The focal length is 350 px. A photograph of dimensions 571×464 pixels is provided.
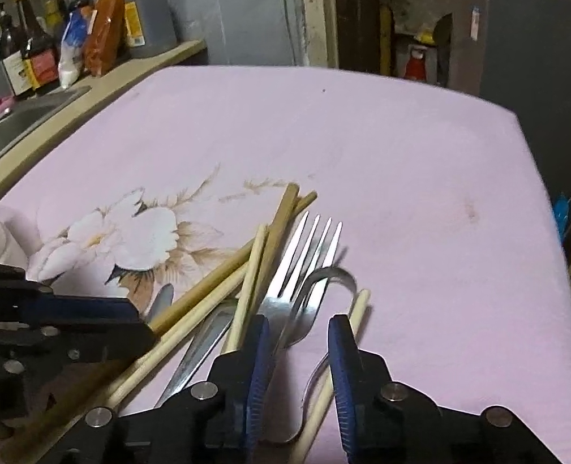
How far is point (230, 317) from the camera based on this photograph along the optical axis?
0.530 ft

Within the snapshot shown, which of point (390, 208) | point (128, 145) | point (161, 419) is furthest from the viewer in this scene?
point (128, 145)

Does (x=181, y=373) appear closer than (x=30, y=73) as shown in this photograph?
Yes

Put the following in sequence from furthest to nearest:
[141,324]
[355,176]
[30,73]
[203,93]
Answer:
[30,73] > [203,93] > [355,176] > [141,324]

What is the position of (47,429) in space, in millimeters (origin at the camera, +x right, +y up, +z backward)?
(-116, -95, -118)

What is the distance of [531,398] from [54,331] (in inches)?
7.70

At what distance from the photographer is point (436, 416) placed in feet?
0.222

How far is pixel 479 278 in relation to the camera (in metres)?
0.154

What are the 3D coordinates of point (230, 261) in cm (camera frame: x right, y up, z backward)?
(-2.9, -1.6, -18.5)

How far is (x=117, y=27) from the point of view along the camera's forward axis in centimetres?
52.9

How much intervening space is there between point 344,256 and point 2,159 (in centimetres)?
47.8

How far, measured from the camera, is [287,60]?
61.3cm

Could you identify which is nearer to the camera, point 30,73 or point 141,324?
point 141,324

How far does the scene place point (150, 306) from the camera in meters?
0.172

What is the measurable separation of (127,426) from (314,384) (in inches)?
3.11

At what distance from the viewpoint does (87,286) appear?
18.0 centimetres

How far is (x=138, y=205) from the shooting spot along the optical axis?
227 mm

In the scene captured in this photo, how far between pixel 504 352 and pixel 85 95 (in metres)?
0.620

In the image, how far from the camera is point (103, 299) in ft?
0.490

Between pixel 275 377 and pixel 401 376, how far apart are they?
5.2cm

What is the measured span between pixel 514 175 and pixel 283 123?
7.42 inches

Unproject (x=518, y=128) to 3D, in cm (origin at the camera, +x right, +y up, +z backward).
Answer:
(22.8, 10.3, -27.5)

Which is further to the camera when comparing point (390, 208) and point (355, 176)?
point (355, 176)
